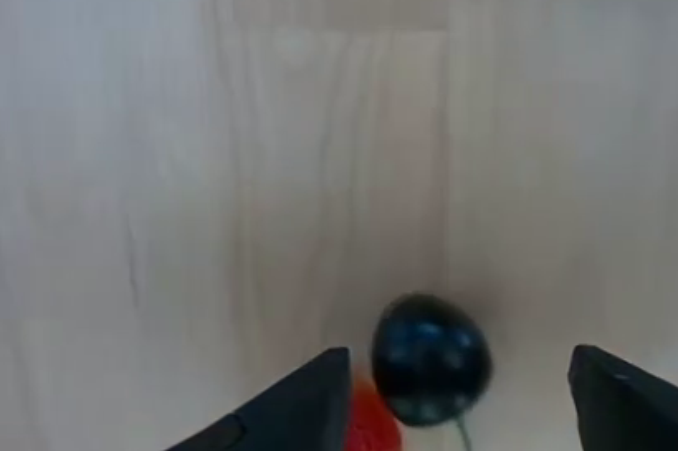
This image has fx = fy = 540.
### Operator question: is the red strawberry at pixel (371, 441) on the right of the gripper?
No.

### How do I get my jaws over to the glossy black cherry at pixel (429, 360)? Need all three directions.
The fingertips need to go 0.4 cm to the left, 0.1 cm up and 0.2 cm forward.

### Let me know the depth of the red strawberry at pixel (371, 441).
Its depth is about 12.1 cm.

